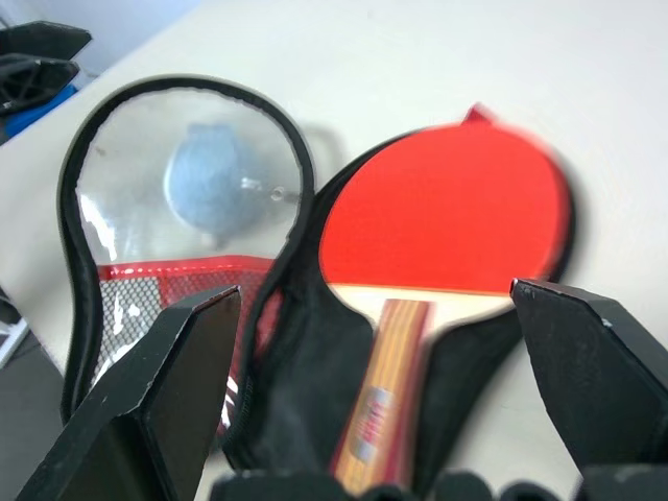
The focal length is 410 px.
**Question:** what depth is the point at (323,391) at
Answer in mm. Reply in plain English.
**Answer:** The point at (323,391) has a depth from the camera of 218 mm.

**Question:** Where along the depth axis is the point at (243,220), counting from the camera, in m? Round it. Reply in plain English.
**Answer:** The point at (243,220) has a depth from the camera of 0.30 m.

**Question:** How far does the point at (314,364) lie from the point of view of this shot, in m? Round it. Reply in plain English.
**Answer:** The range from the camera to the point at (314,364) is 0.23 m.

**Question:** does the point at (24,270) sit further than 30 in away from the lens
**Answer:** Nope.

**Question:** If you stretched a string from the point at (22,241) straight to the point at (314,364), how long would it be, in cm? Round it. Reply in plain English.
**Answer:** The direct distance between the point at (22,241) and the point at (314,364) works out to 37 cm.

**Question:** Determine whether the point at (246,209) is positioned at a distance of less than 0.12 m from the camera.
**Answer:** Nope.

